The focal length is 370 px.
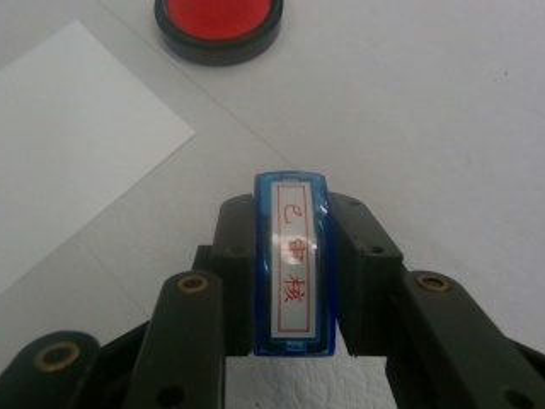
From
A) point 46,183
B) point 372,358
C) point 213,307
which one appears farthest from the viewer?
point 46,183

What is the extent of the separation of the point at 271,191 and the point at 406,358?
0.046 m

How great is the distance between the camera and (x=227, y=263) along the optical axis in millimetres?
74

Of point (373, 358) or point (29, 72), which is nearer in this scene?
point (373, 358)

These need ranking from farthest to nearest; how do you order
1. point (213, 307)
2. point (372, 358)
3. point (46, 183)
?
point (46, 183), point (372, 358), point (213, 307)

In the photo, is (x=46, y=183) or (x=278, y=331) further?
(x=46, y=183)

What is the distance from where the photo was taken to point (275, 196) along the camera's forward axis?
9.1 cm

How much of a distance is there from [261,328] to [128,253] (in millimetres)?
97

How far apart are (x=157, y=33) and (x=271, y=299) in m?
0.180

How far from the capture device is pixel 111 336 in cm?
14.5

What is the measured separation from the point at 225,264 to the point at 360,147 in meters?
0.124

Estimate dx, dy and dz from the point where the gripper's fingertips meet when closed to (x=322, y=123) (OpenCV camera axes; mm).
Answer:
(21, -46, 71)

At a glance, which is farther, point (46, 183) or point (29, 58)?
point (29, 58)

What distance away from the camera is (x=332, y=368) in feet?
0.470

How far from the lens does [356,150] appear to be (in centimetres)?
17.8

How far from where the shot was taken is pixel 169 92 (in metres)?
0.188

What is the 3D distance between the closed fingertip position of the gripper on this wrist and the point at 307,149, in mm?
75

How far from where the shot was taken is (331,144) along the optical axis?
180mm

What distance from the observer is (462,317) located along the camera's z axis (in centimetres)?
6.2

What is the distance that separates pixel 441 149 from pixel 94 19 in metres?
0.201

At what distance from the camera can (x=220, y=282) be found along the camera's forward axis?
7.1cm

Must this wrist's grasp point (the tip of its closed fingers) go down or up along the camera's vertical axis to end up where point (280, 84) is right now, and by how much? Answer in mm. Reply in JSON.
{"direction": "up", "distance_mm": 69}

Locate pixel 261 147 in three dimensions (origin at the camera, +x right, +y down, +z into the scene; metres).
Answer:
(-0.006, -0.027, 0.178)

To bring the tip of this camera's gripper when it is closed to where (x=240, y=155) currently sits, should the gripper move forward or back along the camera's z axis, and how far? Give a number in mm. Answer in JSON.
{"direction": "forward", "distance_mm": 63}

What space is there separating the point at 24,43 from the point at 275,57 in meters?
0.139

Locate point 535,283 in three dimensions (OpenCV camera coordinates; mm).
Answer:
(109, 33, 158)

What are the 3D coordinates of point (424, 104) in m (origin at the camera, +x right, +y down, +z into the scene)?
(0.077, -0.050, 0.189)
